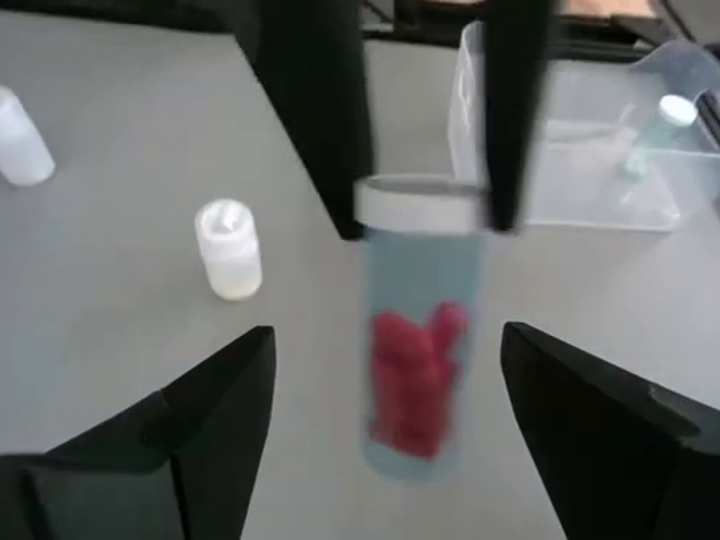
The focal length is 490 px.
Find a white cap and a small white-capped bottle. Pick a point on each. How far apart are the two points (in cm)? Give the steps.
White cap: at (677, 110), depth ≈ 35.0 cm
Small white-capped bottle: at (227, 237), depth ≈ 26.2 cm
Offset in the image plane ≈ 31.9 cm
Depth offset = 35.0 - 26.2 = 8.8 cm
Straight-line distance = √(offset in the image plane² + depth offset²) = √(31.9² + 8.8²) = 33.1 cm
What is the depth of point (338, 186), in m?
0.091
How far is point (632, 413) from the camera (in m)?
0.065
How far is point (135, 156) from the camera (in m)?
0.367
